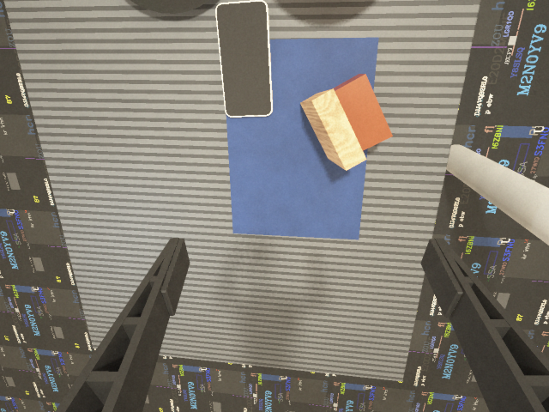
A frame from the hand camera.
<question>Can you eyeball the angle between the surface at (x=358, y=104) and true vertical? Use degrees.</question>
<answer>90</answer>
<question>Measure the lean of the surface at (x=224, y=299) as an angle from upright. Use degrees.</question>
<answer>90</answer>
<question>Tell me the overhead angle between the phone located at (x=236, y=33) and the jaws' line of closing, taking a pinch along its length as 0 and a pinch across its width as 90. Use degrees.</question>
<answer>88</answer>
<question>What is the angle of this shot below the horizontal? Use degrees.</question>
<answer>67</answer>
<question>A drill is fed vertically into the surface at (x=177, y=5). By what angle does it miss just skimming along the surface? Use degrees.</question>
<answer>68</answer>
